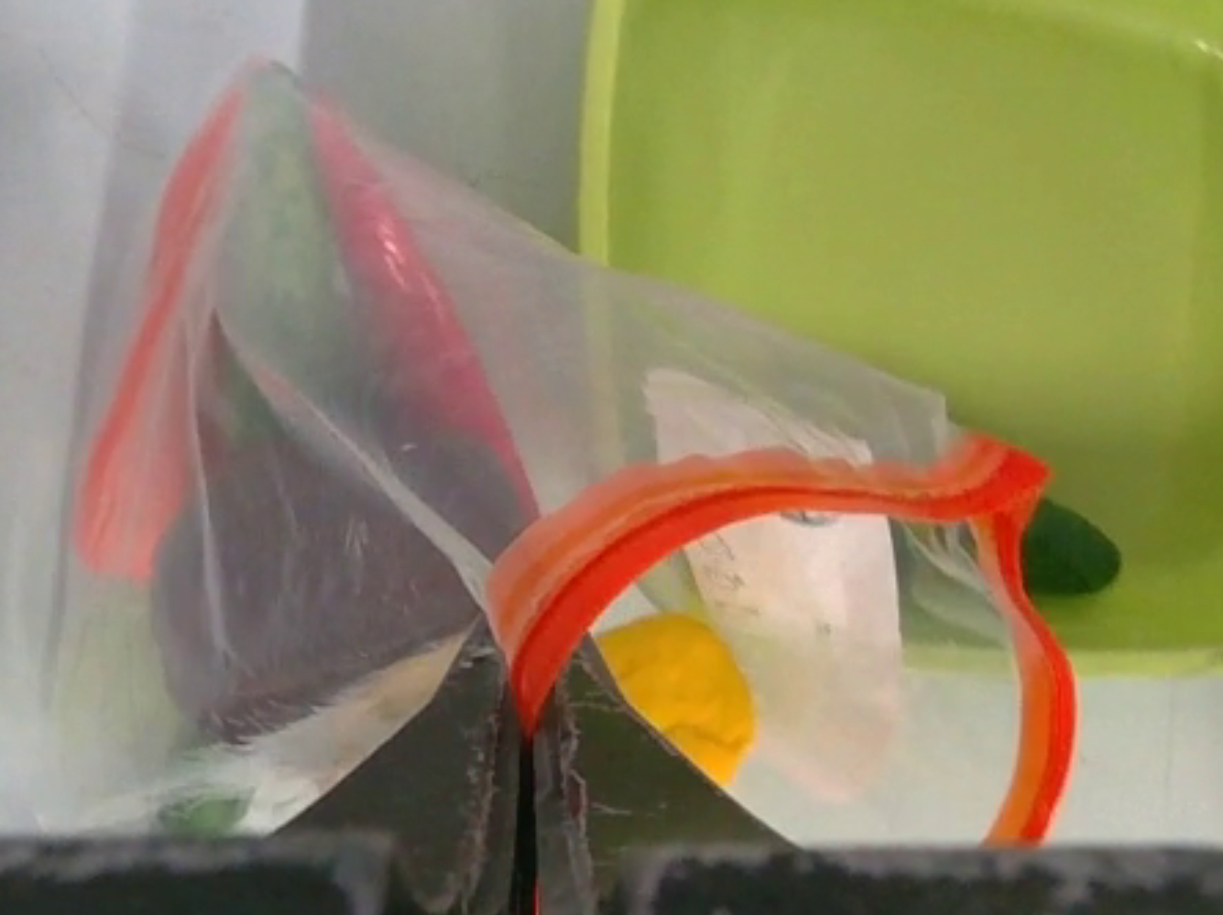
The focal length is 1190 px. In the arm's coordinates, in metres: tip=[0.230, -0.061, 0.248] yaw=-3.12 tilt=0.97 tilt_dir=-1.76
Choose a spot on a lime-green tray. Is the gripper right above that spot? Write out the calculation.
Lime-green tray: pixel (1037, 78)
Where the gripper would land: (319, 591)
Error right in the picture ~ 0.282 m
Error up in the picture ~ 0.203 m
Picture right, in the arm's axes = (cos(yaw), sin(yaw)) = (cos(-3.12), sin(-3.12)) = (-1.000, -0.022)
Picture up, in the arm's axes = (-sin(yaw), cos(yaw)) = (0.022, -1.000)
Move = error right * picture right + error up * picture up = 0.282 * (-1.000, -0.022) + 0.203 * (0.022, -1.000) = (-0.278, -0.209) m
Goal = tip + move = (0.230, -0.061) + (-0.278, -0.209) = (-0.048, -0.270) m
Distance to move = sqrt((-0.278)**2 + (-0.209)**2) = 0.348 m
Lined up (within 0.02 m)? 0.348 >= 0.02, so no
